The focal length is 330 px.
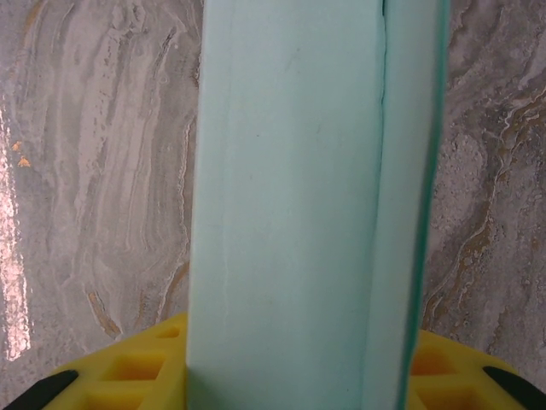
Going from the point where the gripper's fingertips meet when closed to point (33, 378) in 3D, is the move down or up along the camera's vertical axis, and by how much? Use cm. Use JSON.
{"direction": "down", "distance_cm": 4.3}

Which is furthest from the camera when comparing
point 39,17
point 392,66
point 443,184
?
point 443,184

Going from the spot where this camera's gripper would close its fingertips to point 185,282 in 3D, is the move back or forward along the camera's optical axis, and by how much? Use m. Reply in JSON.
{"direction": "forward", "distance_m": 0.069}

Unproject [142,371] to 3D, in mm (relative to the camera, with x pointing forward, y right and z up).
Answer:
(70, -28, -35)

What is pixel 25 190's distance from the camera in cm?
14.7

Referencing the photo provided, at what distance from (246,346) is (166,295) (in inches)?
4.21

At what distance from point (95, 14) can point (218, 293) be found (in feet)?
0.497

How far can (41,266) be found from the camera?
0.149 meters

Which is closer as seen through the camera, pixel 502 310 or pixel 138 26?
pixel 138 26

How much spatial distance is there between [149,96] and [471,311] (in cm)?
21.5

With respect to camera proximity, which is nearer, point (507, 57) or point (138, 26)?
point (138, 26)

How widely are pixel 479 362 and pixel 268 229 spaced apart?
48mm

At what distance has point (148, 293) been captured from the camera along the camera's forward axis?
15.9 centimetres

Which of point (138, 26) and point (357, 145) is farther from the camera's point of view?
point (138, 26)

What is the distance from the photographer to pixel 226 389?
6.6 cm

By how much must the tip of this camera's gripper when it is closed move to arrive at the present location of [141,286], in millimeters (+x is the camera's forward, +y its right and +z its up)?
(65, -65, -3)

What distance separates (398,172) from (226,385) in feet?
0.175

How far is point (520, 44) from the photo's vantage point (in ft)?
0.656

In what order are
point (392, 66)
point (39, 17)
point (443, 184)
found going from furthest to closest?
point (443, 184) → point (39, 17) → point (392, 66)

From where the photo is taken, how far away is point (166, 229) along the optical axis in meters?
0.160

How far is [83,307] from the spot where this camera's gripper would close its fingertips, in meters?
0.108

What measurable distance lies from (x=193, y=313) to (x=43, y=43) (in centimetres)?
15.0

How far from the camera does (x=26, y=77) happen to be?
146mm

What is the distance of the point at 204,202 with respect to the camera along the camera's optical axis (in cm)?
6.8

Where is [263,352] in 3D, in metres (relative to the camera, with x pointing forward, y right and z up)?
(0.066, -0.002, -0.029)

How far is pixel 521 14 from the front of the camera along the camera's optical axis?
19.9cm

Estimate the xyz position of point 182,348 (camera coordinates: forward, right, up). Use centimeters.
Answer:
(7.2, -2.0, -3.1)
